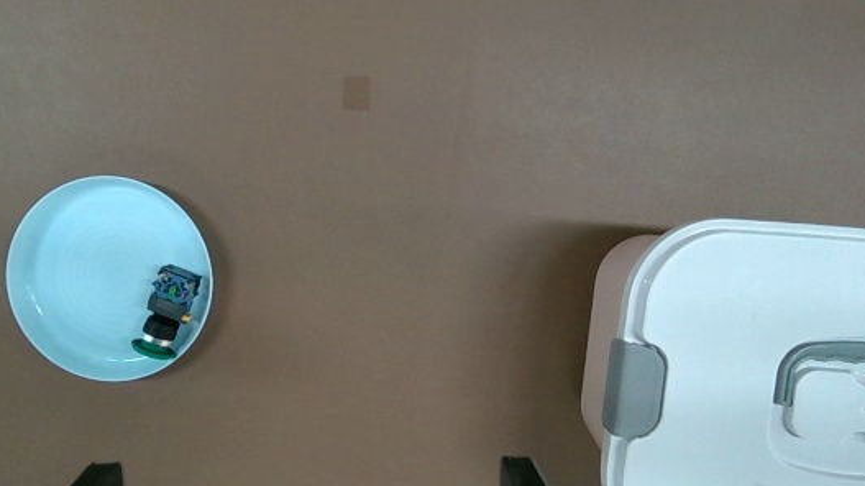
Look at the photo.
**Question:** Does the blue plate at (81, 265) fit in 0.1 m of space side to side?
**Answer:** no

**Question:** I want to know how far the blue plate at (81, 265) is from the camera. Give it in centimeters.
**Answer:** 58 cm

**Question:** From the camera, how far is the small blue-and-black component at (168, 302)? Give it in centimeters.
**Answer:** 55 cm

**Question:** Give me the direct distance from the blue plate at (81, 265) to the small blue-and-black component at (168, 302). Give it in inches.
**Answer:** 4 in

